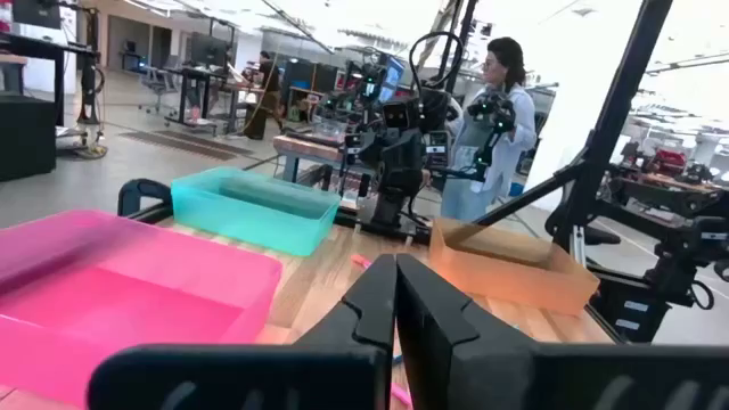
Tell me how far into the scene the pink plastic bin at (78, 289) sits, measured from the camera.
38.7 cm
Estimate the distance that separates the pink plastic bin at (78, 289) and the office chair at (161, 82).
558.5 cm
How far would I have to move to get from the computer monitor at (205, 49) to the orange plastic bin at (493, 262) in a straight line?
506.3 cm
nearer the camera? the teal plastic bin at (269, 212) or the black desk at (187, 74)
the teal plastic bin
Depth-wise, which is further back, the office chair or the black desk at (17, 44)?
the office chair
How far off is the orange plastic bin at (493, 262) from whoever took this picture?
56.9 cm
